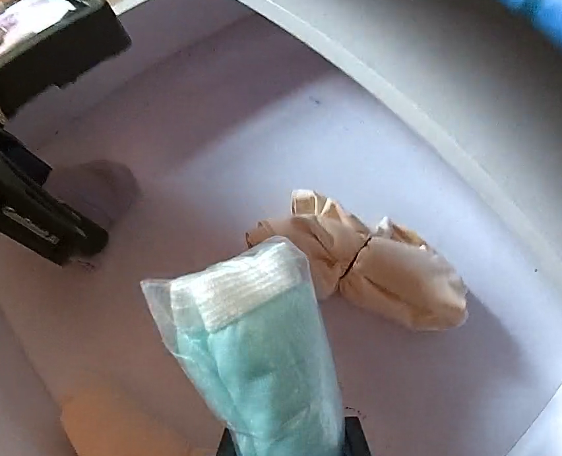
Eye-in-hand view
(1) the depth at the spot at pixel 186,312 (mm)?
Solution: 85 millimeters
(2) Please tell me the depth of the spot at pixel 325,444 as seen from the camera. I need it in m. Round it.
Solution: 0.09 meters
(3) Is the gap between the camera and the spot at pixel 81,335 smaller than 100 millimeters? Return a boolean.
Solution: False
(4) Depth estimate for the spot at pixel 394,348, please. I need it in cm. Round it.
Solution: 25 centimeters
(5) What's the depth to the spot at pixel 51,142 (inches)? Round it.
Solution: 12 inches
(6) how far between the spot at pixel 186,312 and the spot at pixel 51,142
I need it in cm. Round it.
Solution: 30 centimeters
